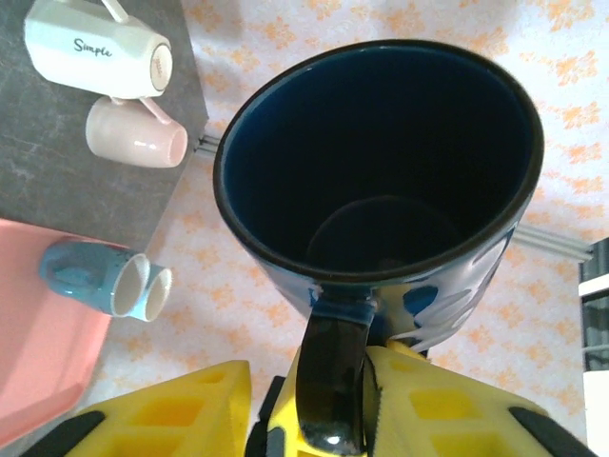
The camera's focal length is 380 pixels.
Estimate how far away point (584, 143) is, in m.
0.620
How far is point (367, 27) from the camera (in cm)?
54.8
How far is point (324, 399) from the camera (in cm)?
7.5
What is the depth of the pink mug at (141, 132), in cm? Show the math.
Physical size: about 12.0 cm
Endpoints: (86, 128), (187, 136)
Apparent size = sqrt((187 - 86)^2 + (136 - 128)^2) = 101 px
Distance from the camera = focal length * physical size / apparent size = 380 * 12.0 / 101 = 45.1 cm
